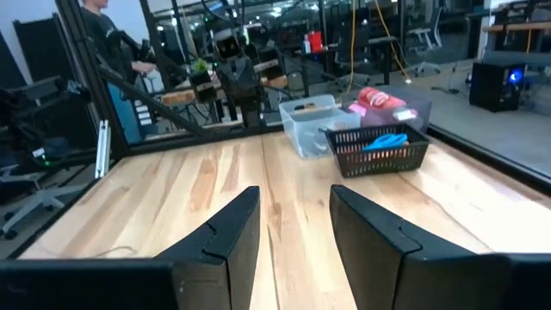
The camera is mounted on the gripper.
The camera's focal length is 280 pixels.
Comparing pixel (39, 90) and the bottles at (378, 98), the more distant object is pixel (39, 90).
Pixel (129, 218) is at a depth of 0.5 m.
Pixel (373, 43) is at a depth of 4.6 m.
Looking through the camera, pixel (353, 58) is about 4.6 m away.
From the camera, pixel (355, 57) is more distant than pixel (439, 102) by 1.0 m.
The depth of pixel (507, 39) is 3.2 m.
